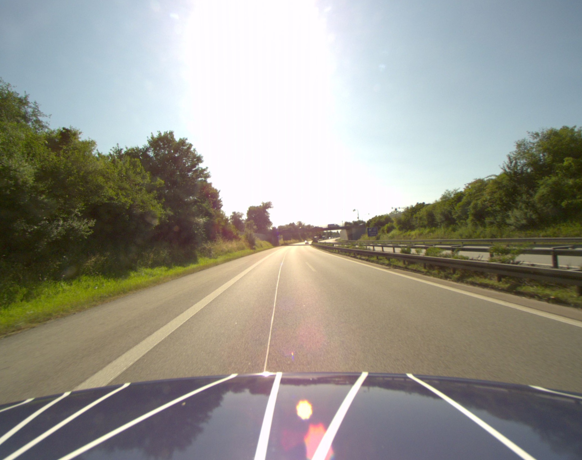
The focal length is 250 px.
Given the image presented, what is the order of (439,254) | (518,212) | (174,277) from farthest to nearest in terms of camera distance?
(518,212), (174,277), (439,254)

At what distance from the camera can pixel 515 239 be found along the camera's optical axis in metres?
25.7

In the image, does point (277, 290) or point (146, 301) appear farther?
point (277, 290)

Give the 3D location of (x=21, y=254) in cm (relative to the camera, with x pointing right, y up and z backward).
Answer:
(-1152, -104, -1023)

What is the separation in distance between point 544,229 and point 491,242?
4591 mm

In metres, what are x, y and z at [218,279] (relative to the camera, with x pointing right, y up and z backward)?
(-3.33, -2.31, -11.28)

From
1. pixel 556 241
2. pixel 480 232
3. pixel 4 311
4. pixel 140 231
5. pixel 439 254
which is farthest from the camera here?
pixel 480 232

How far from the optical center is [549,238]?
22.7 metres

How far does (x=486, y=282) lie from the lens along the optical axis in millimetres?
8361

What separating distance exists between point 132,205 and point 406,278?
16.0 m

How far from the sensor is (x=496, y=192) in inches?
1217

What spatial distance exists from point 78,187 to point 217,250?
74.3 feet

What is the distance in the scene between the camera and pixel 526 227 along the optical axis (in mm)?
25570

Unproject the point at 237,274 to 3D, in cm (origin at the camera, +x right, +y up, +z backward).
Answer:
(-284, -238, -1304)

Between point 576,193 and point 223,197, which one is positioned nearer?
point 576,193

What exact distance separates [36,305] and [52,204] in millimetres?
3578

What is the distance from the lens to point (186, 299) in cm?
748

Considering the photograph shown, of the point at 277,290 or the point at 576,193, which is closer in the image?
the point at 277,290

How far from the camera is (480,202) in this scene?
32311mm

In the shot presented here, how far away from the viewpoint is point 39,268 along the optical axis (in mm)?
9064

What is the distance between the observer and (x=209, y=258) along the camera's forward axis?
90.6 feet

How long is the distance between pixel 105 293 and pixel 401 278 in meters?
11.6

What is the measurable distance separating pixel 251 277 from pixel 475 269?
8652 mm
